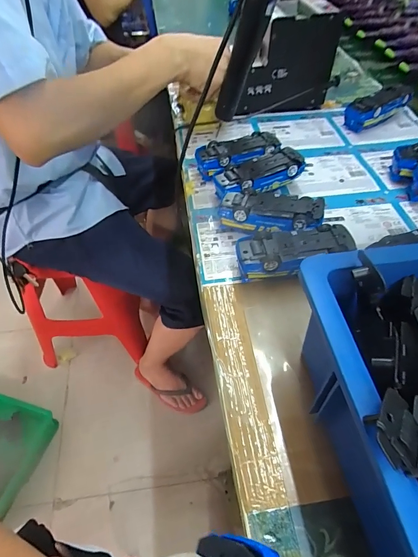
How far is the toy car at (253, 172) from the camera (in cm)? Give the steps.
Opposite edges: (216, 192), (304, 160)
Physical size ≈ 13.7 cm
Apparent size = √((304 - 216)² + (192 - 160)²) = 94 px
Focal length ≈ 330 px
Distance from the camera = focal length · physical size / apparent size = 330 · 13.7 / 94 = 48.1 cm
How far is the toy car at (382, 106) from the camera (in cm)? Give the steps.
Opposite edges: (343, 122), (412, 92)
Physical size ≈ 13.8 cm
Apparent size = √((412 - 343)² + (122 - 92)²) = 75 px
Distance from the camera = focal length · physical size / apparent size = 330 · 13.8 / 75 = 60.7 cm
